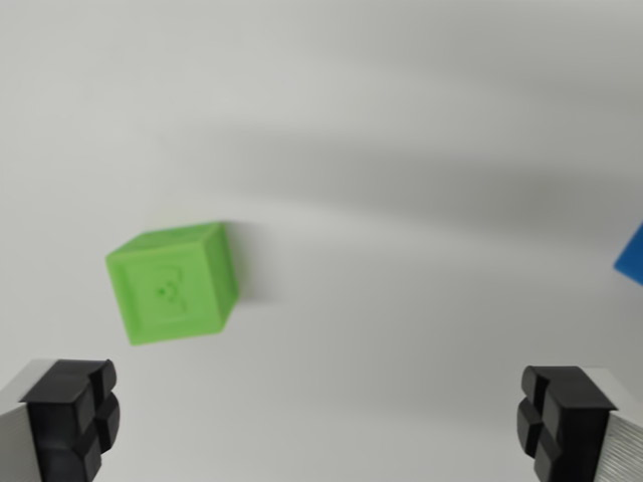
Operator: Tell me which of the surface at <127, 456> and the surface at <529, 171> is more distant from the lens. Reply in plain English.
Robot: The surface at <127, 456>, by depth.
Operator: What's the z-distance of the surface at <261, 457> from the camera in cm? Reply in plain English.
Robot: Close to 37.4 cm.
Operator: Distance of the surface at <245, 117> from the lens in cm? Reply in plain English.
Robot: It's 31.3 cm away.
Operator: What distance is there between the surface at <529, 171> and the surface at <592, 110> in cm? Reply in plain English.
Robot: Approximately 4.9 cm.
